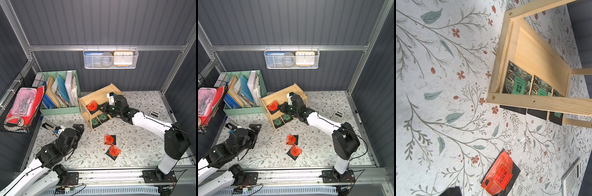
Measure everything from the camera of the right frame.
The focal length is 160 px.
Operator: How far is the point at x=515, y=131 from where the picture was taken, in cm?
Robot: 37.5 cm.
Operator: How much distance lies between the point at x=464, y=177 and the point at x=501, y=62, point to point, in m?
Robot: 0.209 m.
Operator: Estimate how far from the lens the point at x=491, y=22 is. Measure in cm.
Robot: 32.2 cm.
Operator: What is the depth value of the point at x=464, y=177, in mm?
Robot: 299 mm.
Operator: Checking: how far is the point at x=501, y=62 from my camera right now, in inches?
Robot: 12.4 in.
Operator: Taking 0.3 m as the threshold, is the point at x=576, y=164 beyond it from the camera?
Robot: Yes.
